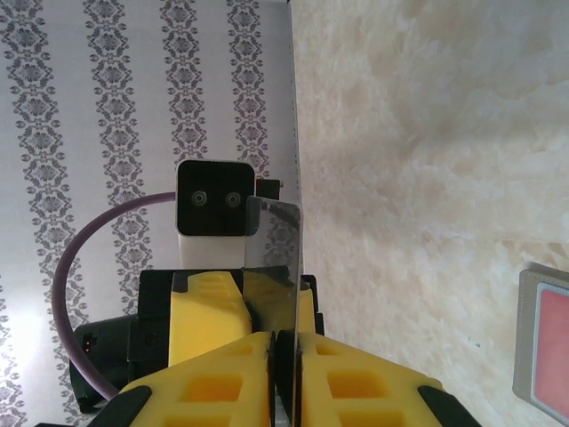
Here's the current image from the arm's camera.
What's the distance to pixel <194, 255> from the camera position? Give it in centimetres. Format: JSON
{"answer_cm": 20.0}
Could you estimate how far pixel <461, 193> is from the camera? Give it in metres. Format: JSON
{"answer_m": 0.315}
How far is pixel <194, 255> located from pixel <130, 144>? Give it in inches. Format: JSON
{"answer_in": 22.8}
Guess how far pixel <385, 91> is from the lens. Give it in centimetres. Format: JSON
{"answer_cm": 40.7}
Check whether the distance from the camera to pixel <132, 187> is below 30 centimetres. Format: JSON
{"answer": false}
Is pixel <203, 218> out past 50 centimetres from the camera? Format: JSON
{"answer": false}
